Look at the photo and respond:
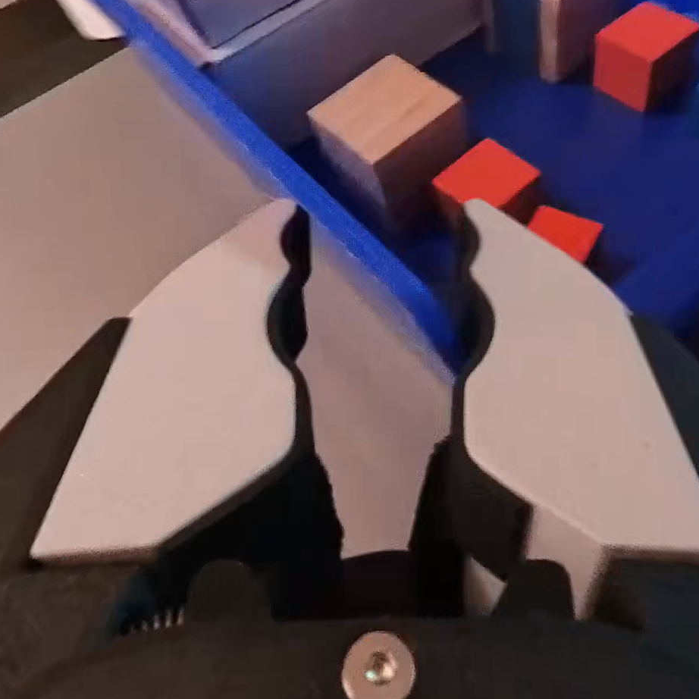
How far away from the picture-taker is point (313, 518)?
0.599 feet

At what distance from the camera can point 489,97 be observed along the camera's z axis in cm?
23.2

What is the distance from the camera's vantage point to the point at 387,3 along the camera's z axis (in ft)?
0.734

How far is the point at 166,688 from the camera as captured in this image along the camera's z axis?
5.5 centimetres

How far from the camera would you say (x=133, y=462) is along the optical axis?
0.249 feet

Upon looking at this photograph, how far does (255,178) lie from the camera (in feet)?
0.823

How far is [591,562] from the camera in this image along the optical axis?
0.065 meters

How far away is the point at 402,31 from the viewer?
0.771 ft
